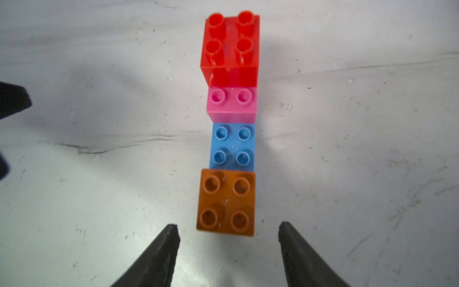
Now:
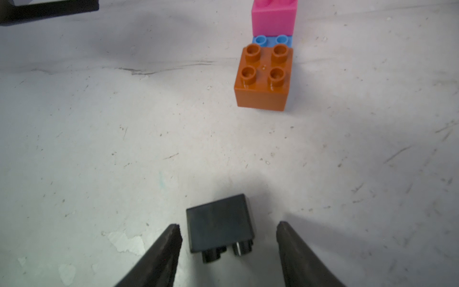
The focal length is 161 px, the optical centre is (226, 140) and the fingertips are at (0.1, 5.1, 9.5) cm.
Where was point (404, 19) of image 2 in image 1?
[364, 83]
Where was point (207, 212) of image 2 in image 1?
out of view
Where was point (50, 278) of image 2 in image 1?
out of view
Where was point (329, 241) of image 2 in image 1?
out of view
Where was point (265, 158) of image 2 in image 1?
[238, 259]
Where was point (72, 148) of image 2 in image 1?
[20, 261]
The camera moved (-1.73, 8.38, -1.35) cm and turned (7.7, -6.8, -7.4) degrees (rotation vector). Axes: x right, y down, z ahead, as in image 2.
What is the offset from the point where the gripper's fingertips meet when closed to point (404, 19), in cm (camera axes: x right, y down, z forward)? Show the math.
Match in image 1: (364, 83)
Lens distortion: small
With the camera's turn undone = (364, 83) rotated by (-7.7, 6.8, 7.4) degrees = (401, 122)
Disparity in y = 122 - 19 = 103 px
Pixels from centre = 122 - 140 = -18 px
Depth = (focal length × move down - pixels from centre × move ahead) / disparity = (161 × 8.38 - (-18) × (-1.35)) / 103 = (1349.18 - 24.3) / 103 = 1324.88 / 103 = 12.9 cm
Right of the camera ≈ 14.3 cm
Down from the camera ≈ -9.0 cm
From the fingertips = (right, down, depth) - fingertips = (14.3, -9.0, 12.9) - (0.1, 5.1, 9.5) = (14.2, -14.1, 3.4) cm
If I closed now, would that point be between the fingertips? no
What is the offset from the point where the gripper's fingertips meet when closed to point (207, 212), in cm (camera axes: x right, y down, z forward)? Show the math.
Match in image 1: out of view, so can't triangulate
Depth ≈ 8.3 cm
Right of the camera ≈ -1.0 cm
Down from the camera ≈ 3.5 cm
From the fingertips = (right, down, depth) - fingertips = (-1.0, 3.5, 8.3) - (0.1, 5.1, 9.5) = (-1.1, -1.6, -1.2) cm
If I closed now, would that point be between the fingertips? no
